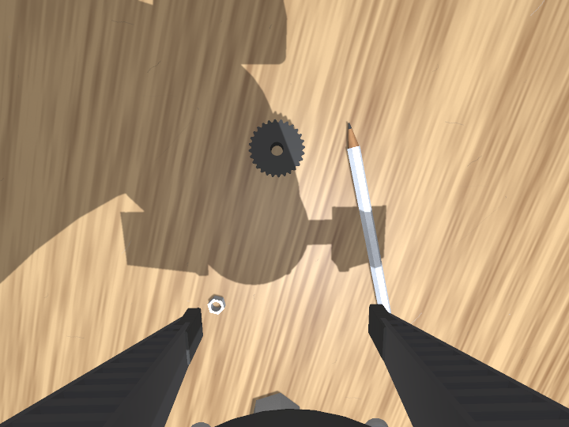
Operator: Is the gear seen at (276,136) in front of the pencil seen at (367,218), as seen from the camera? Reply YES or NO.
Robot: YES
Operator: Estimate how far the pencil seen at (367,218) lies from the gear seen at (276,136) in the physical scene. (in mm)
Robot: 73 mm
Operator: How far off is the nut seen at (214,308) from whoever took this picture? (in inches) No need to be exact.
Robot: 7 in
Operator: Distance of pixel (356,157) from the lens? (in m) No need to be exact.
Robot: 0.15 m
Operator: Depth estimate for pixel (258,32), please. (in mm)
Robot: 144 mm
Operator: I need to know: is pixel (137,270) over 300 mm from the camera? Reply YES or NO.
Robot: NO
